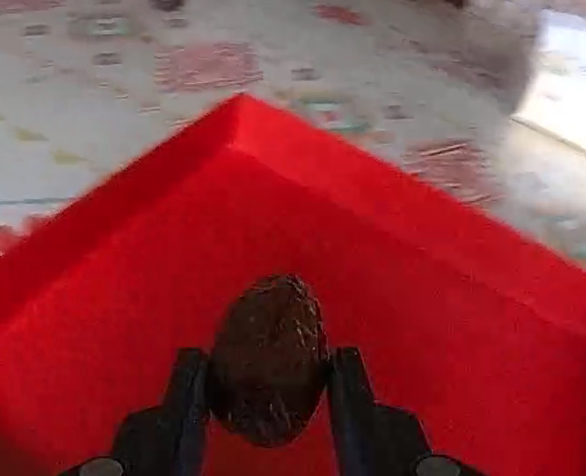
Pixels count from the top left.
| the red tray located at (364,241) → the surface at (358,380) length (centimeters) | 16.7 |
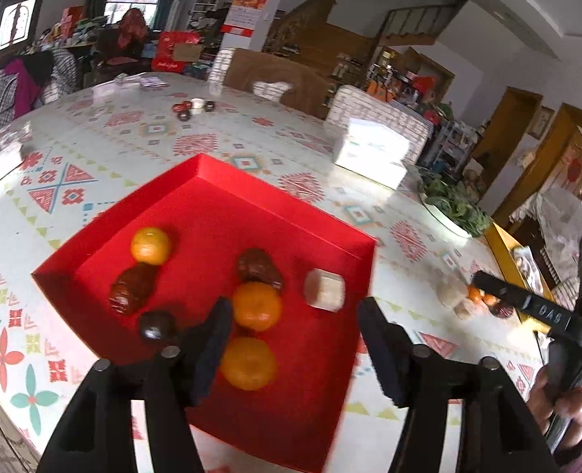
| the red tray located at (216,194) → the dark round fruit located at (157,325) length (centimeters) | 17.8 |
